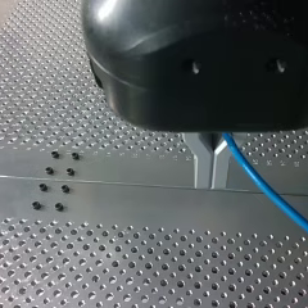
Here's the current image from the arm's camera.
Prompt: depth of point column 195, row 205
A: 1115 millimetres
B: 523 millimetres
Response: B: 523 millimetres

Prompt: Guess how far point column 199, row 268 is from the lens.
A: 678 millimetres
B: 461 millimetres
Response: B: 461 millimetres

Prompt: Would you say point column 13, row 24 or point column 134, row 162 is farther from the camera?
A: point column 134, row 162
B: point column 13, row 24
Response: B: point column 13, row 24

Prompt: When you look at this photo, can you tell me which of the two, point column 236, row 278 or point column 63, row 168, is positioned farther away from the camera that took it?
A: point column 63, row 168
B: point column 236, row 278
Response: A: point column 63, row 168

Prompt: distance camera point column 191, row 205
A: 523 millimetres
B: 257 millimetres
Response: A: 523 millimetres

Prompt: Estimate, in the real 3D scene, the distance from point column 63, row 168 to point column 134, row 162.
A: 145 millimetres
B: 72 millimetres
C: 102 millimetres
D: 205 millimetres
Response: C: 102 millimetres

